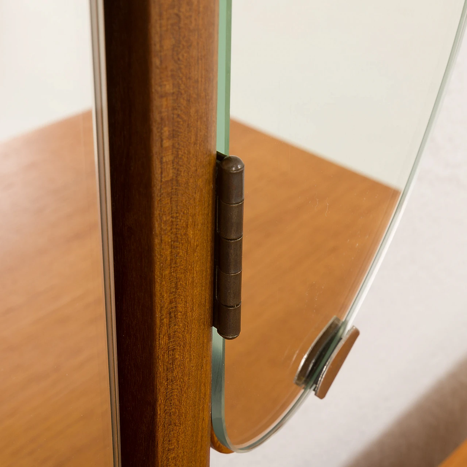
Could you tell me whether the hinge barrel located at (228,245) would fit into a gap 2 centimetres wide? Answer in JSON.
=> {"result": true}
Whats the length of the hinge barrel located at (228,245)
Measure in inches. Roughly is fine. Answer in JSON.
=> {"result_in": 2}
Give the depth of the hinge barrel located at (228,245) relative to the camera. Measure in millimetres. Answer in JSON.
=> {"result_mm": 267}
